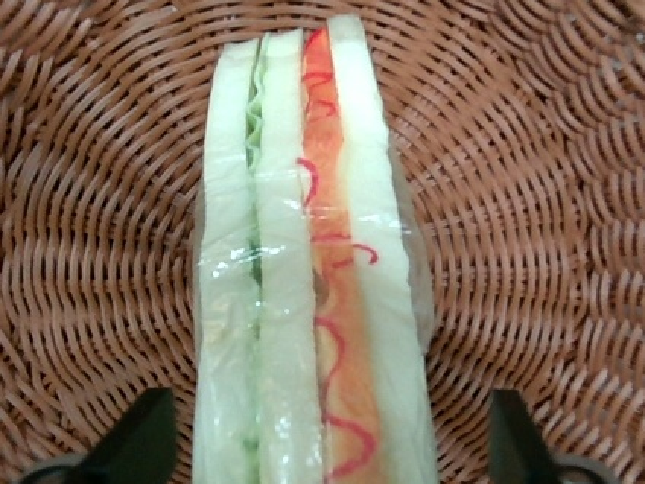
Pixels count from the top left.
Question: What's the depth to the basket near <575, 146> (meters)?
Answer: 0.205 m

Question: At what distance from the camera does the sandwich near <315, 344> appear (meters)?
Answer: 0.125 m

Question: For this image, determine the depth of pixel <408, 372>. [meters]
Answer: 0.124 m

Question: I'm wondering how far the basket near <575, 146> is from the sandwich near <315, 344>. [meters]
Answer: 0.134 m

